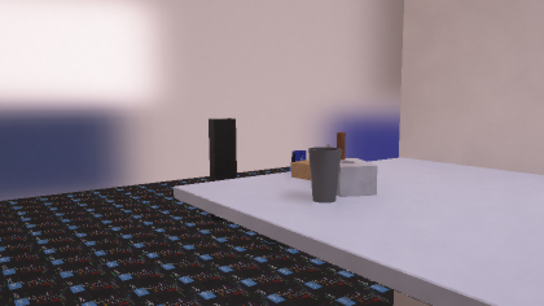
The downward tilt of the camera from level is 7 degrees.
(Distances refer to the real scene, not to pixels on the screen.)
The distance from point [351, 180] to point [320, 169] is 10.2 cm.
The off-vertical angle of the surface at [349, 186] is 0 degrees.
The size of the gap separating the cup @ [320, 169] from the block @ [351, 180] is 1.7 cm.
